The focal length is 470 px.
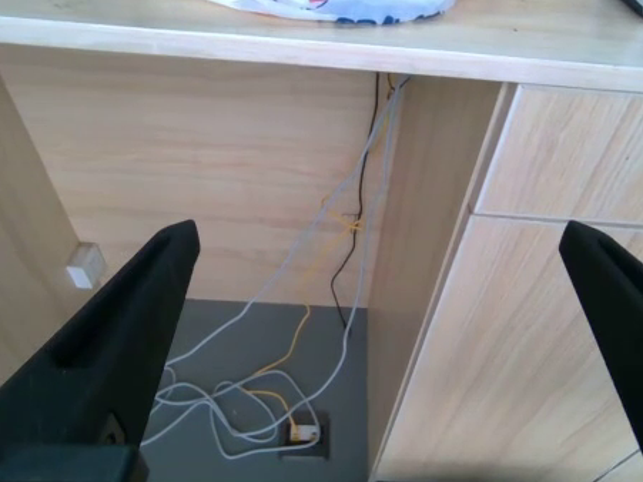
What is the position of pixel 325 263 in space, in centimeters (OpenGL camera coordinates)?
(1.7, -5.8, -125.0)

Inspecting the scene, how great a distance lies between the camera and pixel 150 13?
1.233ft

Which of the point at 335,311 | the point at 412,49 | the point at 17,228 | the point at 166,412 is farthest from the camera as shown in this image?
the point at 335,311

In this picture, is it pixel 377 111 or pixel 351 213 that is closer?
pixel 377 111

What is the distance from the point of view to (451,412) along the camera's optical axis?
0.756 metres

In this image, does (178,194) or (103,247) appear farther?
(103,247)

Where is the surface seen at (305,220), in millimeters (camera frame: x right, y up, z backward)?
(-32, 48, -1153)

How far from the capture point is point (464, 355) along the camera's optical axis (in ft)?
2.090

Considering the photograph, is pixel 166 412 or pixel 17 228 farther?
pixel 166 412

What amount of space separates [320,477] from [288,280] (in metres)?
0.492

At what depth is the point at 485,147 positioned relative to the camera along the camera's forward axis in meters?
0.418

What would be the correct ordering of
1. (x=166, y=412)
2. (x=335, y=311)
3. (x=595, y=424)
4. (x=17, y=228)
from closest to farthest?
(x=595, y=424), (x=17, y=228), (x=166, y=412), (x=335, y=311)

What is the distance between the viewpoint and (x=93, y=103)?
980 millimetres

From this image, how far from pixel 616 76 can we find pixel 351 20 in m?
0.206

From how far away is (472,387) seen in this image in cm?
69.5

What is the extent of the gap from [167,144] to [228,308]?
1.686 ft

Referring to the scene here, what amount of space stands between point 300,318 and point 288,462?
37.7 cm

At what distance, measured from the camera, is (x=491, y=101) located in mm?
400

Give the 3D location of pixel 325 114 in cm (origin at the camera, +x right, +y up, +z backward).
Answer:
(1.3, 24.7, -95.5)

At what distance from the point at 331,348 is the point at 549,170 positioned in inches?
37.30

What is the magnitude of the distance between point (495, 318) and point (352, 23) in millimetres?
379

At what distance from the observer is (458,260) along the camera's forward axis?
0.505 meters

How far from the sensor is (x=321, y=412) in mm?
1174
